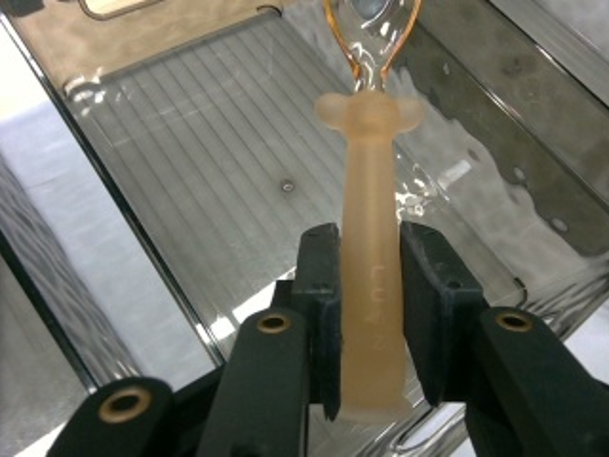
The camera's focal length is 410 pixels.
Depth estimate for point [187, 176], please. 0.230 m
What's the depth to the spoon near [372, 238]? 0.085 m
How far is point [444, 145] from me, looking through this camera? 0.215 m
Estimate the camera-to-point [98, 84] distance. 0.250 m
